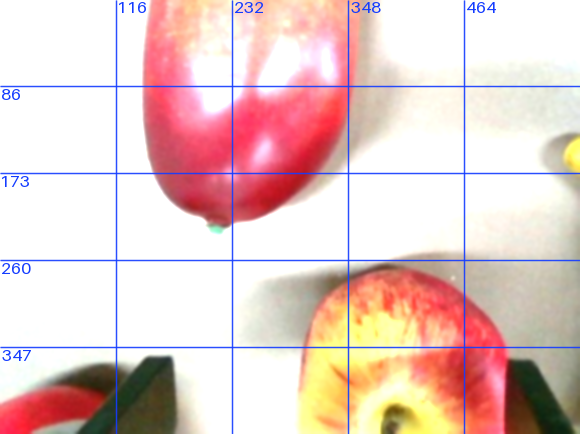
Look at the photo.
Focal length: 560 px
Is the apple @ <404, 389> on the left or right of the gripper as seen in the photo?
right
